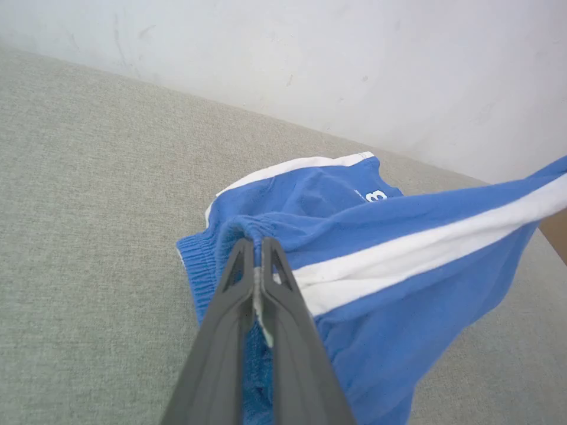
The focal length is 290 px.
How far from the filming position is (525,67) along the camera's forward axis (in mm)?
532

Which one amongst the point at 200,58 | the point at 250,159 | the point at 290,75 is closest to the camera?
the point at 250,159

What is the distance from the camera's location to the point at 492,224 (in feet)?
0.589

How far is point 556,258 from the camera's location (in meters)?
0.527

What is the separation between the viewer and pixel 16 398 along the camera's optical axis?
0.122 m

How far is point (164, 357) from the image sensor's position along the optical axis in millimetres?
158

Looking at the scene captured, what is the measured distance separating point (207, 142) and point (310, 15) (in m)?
0.269

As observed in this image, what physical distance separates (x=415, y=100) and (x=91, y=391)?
62.3 cm

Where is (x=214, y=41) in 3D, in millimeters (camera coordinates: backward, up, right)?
(-411, 249, -101)

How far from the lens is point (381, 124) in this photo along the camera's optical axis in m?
0.600

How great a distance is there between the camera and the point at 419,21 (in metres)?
0.434

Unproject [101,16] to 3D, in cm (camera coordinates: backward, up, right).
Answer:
(-35.7, 25.9, -24.0)

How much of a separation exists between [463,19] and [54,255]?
1.929ft

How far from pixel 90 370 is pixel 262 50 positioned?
0.442 metres

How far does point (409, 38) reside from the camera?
0.455m

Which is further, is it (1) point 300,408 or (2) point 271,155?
(2) point 271,155

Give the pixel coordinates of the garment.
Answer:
(393, 260)

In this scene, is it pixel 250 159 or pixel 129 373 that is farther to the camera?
pixel 250 159
